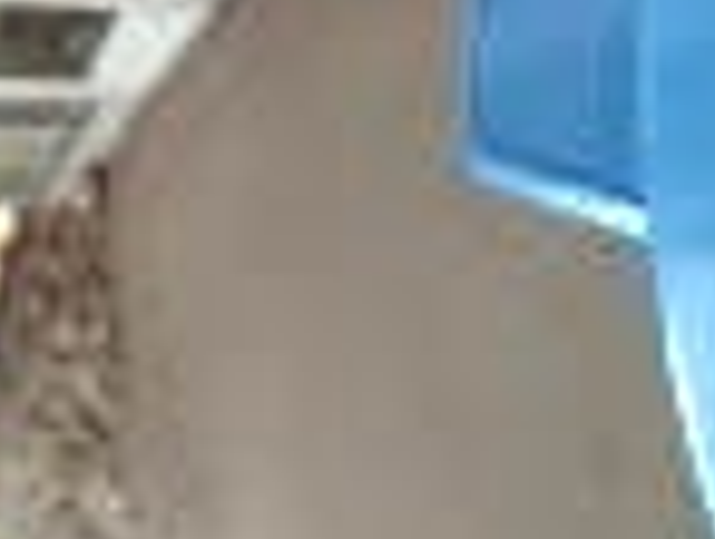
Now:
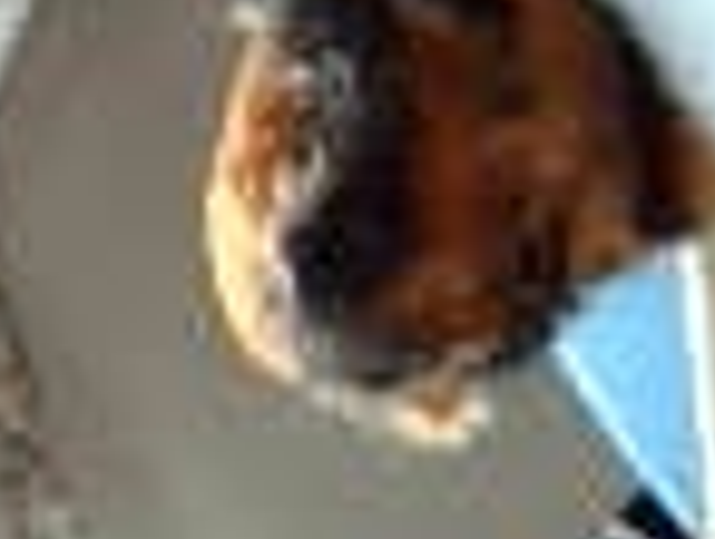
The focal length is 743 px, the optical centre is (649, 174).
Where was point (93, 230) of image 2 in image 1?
[218, 246]
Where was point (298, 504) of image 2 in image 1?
out of view
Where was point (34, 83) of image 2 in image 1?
[189, 100]
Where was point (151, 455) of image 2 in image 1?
[222, 469]
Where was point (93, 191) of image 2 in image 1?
[227, 209]
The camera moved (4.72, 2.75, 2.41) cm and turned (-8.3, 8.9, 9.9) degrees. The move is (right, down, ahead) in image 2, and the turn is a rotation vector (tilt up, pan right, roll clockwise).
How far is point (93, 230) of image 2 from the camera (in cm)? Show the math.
In image 1: (218, 246)
Lens distortion: too large to triangulate
Depth by eye ≈ 227.5 cm
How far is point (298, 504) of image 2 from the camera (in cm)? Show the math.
In image 1: out of view, so can't triangulate
Depth by eye ≈ 208.5 cm
